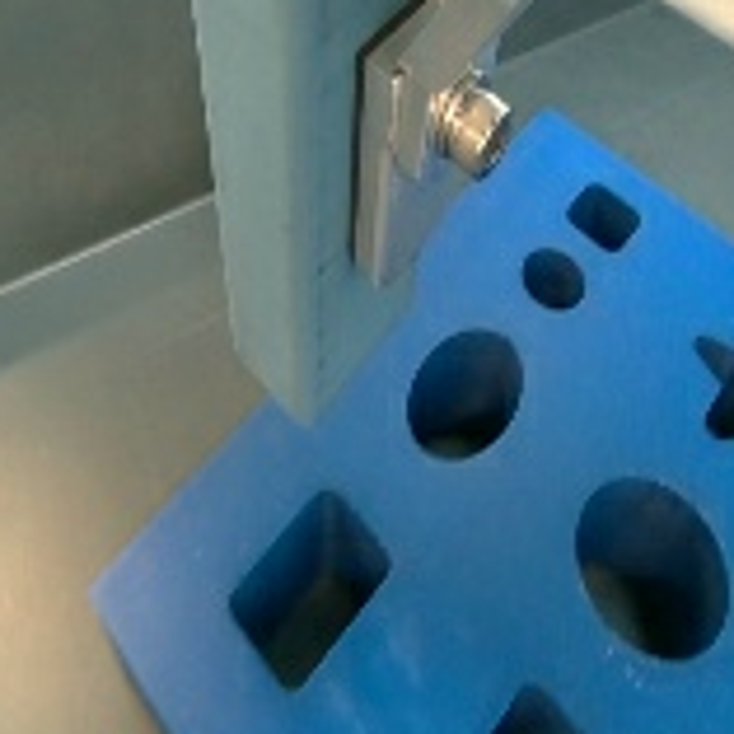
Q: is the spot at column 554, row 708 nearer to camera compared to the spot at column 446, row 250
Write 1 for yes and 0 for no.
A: 1
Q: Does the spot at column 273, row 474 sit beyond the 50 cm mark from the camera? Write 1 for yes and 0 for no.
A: 0
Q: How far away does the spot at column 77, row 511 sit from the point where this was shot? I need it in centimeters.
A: ~27.0 cm
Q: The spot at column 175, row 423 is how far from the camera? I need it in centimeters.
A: ~29.0 cm
